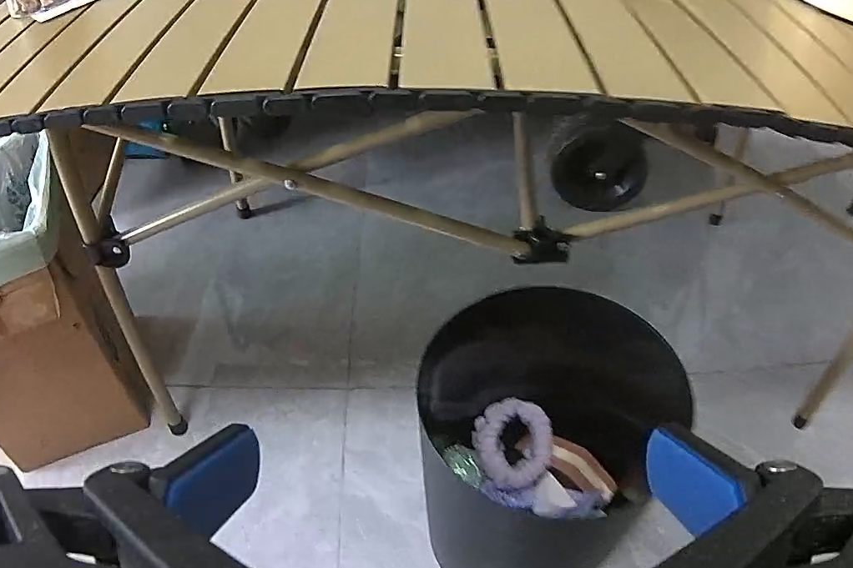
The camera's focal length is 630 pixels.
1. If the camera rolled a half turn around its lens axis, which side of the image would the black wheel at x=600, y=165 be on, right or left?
Left
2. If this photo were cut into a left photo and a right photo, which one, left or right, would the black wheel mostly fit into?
Right
